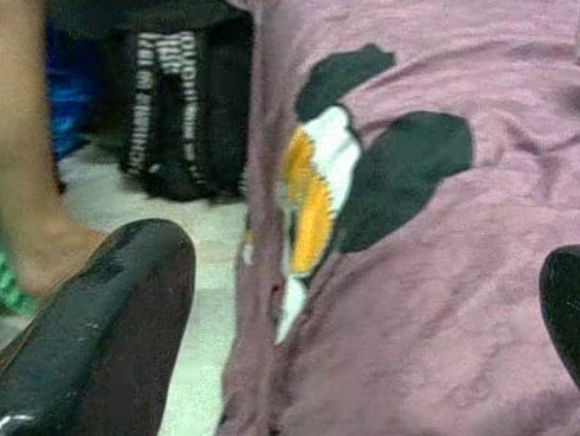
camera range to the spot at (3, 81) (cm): 79
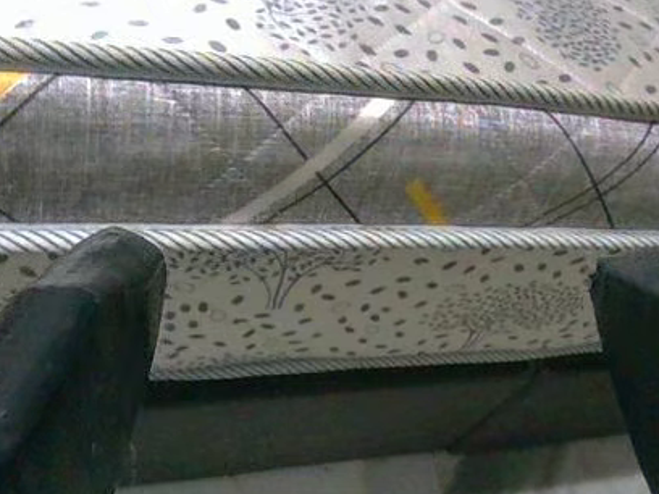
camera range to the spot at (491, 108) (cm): 31
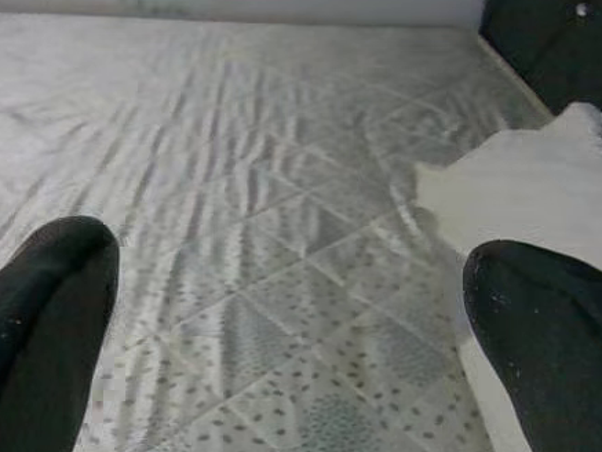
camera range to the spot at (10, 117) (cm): 88
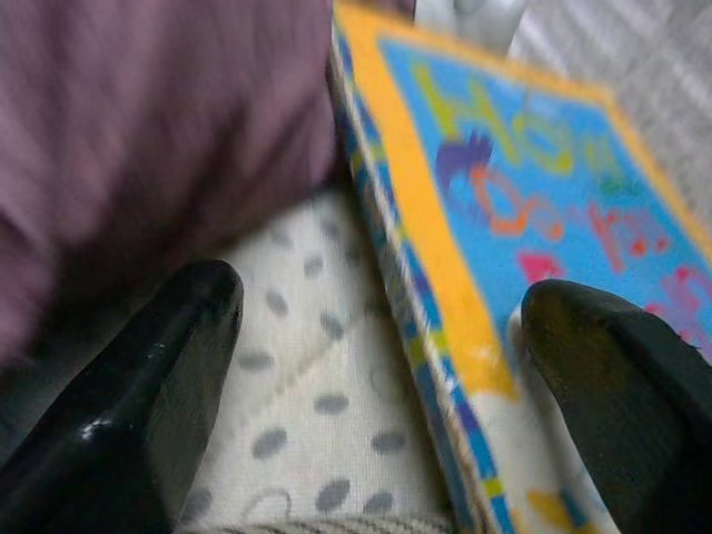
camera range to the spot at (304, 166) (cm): 13
